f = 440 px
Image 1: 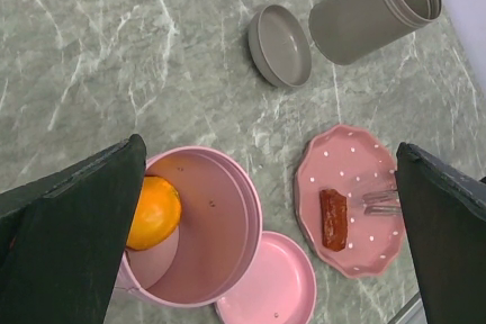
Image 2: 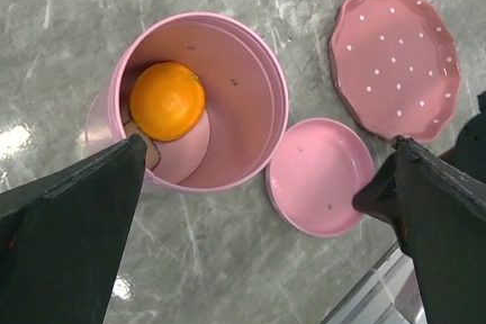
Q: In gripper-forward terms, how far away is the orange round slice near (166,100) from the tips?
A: about 130 millimeters
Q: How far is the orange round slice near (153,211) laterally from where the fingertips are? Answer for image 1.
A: left by 107 millimeters
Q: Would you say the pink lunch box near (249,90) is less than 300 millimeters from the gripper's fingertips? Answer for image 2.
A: yes
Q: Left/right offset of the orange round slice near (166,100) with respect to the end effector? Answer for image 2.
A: left by 87 millimeters
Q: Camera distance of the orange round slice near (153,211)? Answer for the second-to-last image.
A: about 369 millimeters
